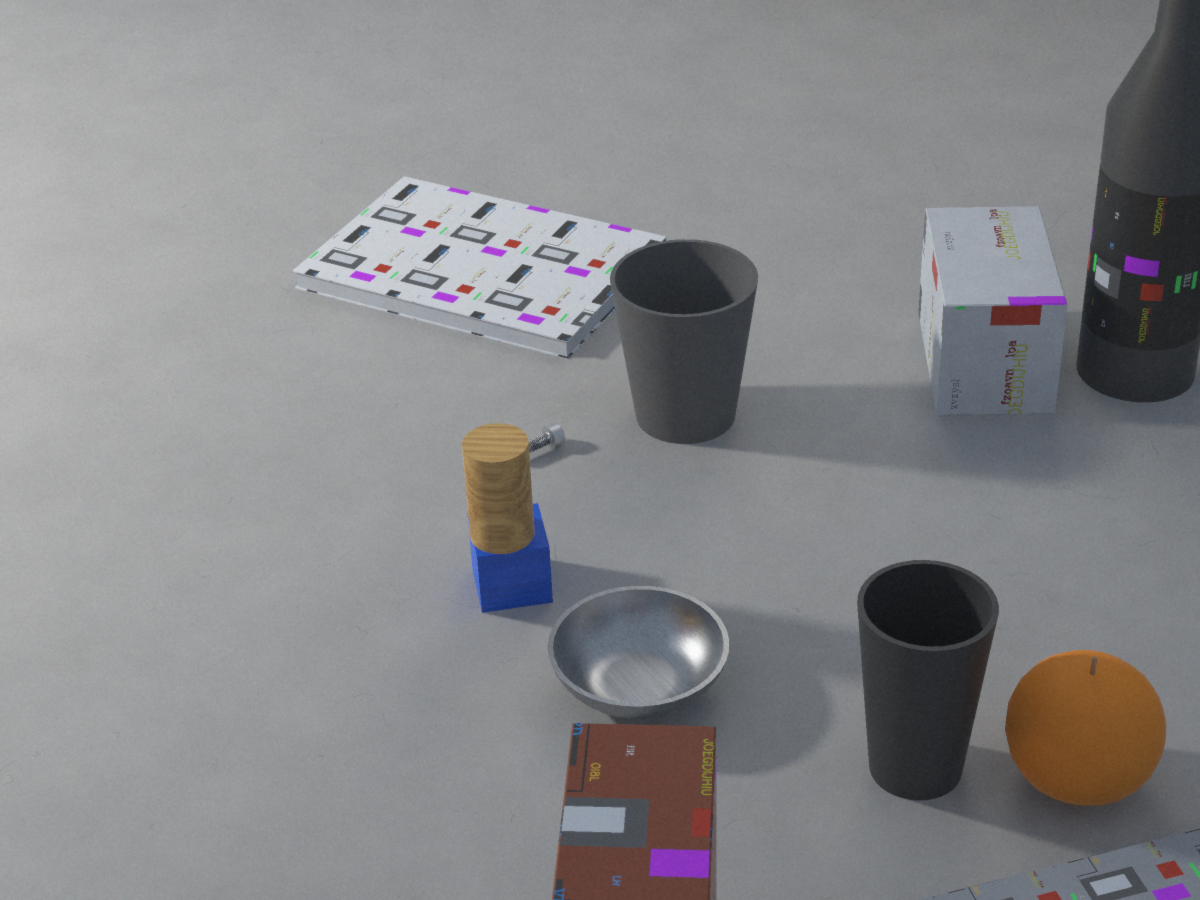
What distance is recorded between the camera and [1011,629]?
46.32 inches

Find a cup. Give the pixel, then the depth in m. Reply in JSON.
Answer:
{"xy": [923, 680], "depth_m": 1.014}

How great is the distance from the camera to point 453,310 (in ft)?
4.72

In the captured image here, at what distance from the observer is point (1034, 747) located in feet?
3.40

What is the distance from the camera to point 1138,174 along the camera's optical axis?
1.26 m

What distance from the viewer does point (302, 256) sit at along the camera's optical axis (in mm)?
1533

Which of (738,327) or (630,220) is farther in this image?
(630,220)

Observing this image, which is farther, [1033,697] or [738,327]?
[738,327]

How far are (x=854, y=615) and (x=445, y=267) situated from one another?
0.45 metres

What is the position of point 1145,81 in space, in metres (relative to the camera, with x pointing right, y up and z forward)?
(0.321, 0.217, 1.242)

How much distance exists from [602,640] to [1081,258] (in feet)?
1.74

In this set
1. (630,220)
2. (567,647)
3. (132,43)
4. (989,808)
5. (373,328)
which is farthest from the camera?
(132,43)

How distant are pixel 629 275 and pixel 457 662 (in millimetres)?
289

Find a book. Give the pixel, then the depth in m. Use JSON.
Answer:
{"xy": [476, 265], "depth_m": 1.485}

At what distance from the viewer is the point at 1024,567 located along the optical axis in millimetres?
1220

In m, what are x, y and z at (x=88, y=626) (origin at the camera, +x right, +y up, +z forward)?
(-0.292, -0.101, 1.206)

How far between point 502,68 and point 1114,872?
984mm

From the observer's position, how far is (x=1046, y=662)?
1.06 meters

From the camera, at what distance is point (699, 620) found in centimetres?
115.9
